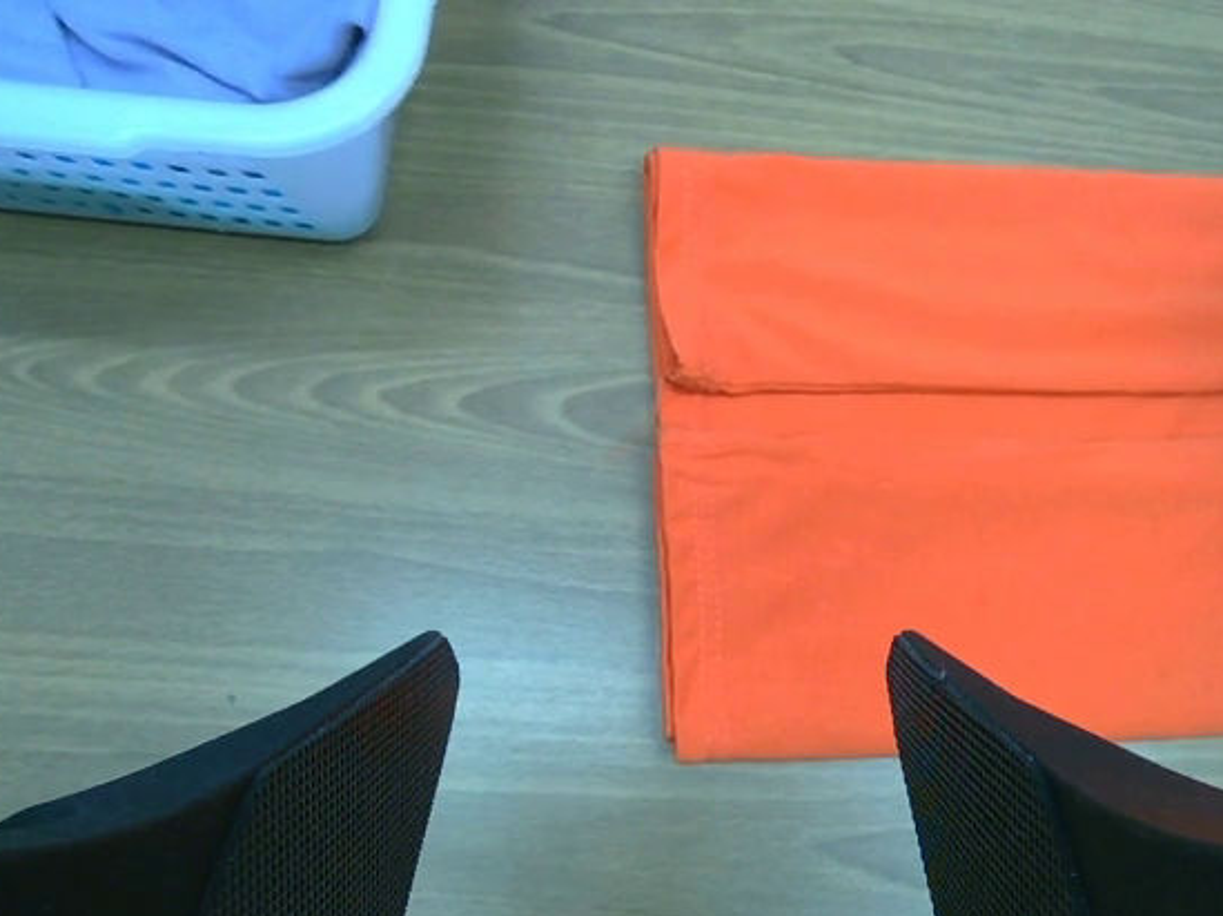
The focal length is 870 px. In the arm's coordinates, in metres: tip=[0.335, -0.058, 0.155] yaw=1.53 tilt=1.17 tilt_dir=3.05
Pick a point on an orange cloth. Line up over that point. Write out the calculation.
Orange cloth: at (1070, 424)
Going straight down, the gripper lands at: (636, 718)
Offset right in the picture ≈ 0.163 m
Offset up in the picture ≈ 0.111 m
Picture right, in the arm's axes = (cos(yaw), sin(yaw)) = (cos(1.53), sin(1.53)) = (0.041, 0.999)
Picture up, in the arm's axes = (-sin(yaw), cos(yaw)) = (-0.999, 0.041)
Move = offset right · picture right + offset up · picture up = 0.163 · (0.041, 0.999) + 0.111 · (-0.999, 0.041) = (-0.104, 0.167) m
Target = tip + move = (0.335, -0.058) + (-0.104, 0.167) = (0.231, 0.109) m
Length of the move = √((-0.104)² + 0.167²) = 0.197 m
Lined up before moving (within 0.02 m)? 0.197 ≥ 0.02, so no
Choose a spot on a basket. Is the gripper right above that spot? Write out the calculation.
Basket: at (101, 145)
Going straight down, the gripper lands at: (636, 718)
Offset right in the picture ≈ -0.135 m
Offset up in the picture ≈ 0.125 m
Picture right, in the arm's axes = (cos(yaw), sin(yaw)) = (cos(1.53), sin(1.53)) = (0.041, 0.999)
Picture up, in the arm's axes = (-sin(yaw), cos(yaw)) = (-0.999, 0.041)
Move = offset right · picture right + offset up · picture up = -0.135 · (0.041, 0.999) + 0.125 · (-0.999, 0.041) = (-0.130, -0.130) m
Target = tip + move = (0.335, -0.058) + (-0.130, -0.130) = (0.205, -0.188) m
Length of the move = √((-0.130)² + (-0.130)²) = 0.184 m
Lined up (within 0.02 m)? 0.184 ≥ 0.02, so no
